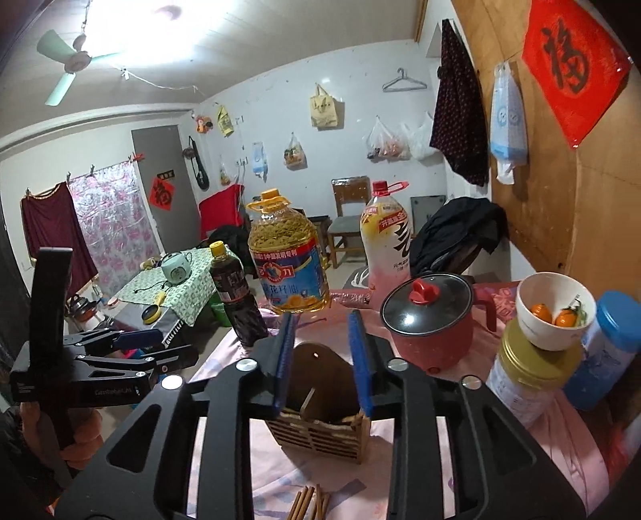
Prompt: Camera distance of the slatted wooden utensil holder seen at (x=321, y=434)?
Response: 25.7cm

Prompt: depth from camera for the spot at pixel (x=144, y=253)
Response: 211.5cm

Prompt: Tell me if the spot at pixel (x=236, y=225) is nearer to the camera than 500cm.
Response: Yes

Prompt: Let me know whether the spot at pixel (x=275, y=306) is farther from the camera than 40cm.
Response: Yes

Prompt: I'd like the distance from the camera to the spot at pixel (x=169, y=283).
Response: 163.2cm

